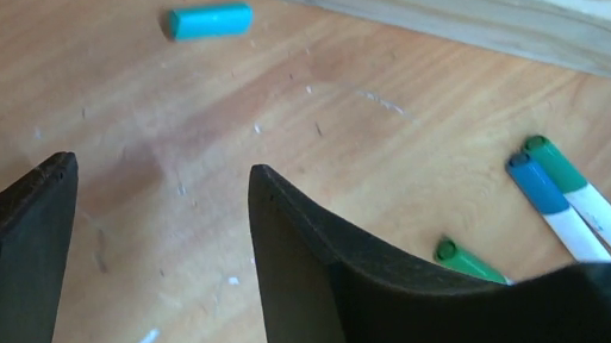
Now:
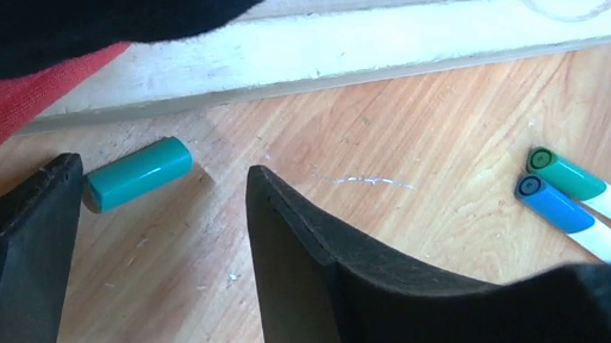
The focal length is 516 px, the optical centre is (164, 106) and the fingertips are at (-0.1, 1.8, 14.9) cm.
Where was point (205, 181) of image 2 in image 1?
[254, 49]
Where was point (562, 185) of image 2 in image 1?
[549, 167]
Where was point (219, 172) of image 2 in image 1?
[266, 49]
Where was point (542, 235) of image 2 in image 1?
[521, 209]
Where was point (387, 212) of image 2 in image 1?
[392, 134]
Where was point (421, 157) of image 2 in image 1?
[431, 103]
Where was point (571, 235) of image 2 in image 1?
[545, 216]
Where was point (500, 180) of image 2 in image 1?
[496, 150]
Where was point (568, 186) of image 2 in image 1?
[554, 170]
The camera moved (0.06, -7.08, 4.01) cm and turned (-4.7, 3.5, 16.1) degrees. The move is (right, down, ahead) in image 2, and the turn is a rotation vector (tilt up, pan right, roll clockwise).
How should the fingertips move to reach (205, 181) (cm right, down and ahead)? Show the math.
Same point in image 1: (254, 49)
Lens distortion: small
Corrected for the turn = (254, 49) rotated by (4.7, -3.5, -16.1) degrees = (198, -12)
Parallax in y = -12 − 181 = -193 px
Pixels from centre = -12 − 106 = -118 px
Depth = (focal length × move down − pixels from centre × move ahead) / parallax = (516 × (-7.08) − (-118) × 4.01) / (-193) = (-3653.28 − (-473.18)) / (-193) = -3180.1 / (-193) = 16.5 cm
Right of the camera = (x − centre x) × depth / focal length = (205 − 164) × 16.5 / 516 = 1.3 cm
Down from the camera = (y − centre y) × depth / focal length = (181 − 106) × 16.5 / 516 = 2.4 cm
From the fingertips = (right, down, depth) − fingertips = (1.3, 2.4, 16.5) − (-0.1, 1.8, 14.9) = (1.4, 0.6, 1.6) cm
Between the fingers? maybe
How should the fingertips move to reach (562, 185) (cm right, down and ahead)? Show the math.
Same point in image 1: (549, 167)
Lens distortion: small
Corrected for the turn = (549, 167) rotated by (4.7, -3.5, -16.1) degrees = (499, 23)
Parallax in y = 23 − 185 = -162 px
Pixels from centre = 23 − 106 = -83 px
Depth = (focal length × move down − pixels from centre × move ahead) / parallax = (516 × (-7.08) − (-83) × 4.01) / (-162) = (-3653.28 − (-332.83)) / (-162) = -3320.45 / (-162) = 20.5 cm
Right of the camera ≈ 16.1 cm
Down from the camera ≈ 3.2 cm
From the fingertips = (right, down, depth) − fingertips = (16.1, 3.2, 20.5) − (-0.1, 1.8, 14.9) = (16.2, 1.4, 5.6) cm
Between the fingers? no
